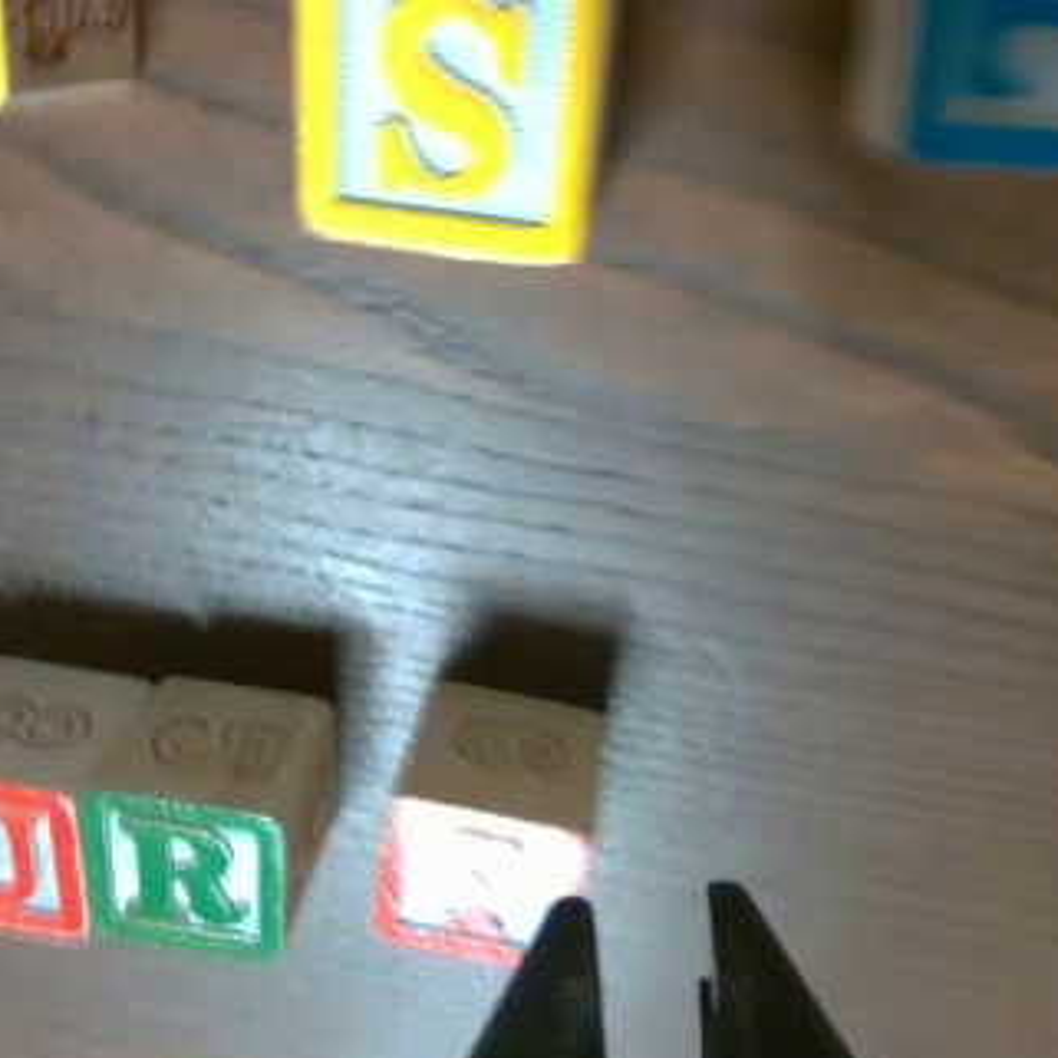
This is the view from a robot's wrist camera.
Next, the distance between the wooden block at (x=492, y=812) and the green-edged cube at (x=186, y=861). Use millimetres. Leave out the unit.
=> 47
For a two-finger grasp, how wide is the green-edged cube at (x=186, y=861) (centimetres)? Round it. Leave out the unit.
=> 3
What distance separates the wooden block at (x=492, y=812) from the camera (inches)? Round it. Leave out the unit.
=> 6
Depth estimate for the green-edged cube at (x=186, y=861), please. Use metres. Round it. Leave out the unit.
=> 0.16
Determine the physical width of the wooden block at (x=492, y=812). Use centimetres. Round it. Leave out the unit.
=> 3
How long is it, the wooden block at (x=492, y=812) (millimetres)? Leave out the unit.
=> 41
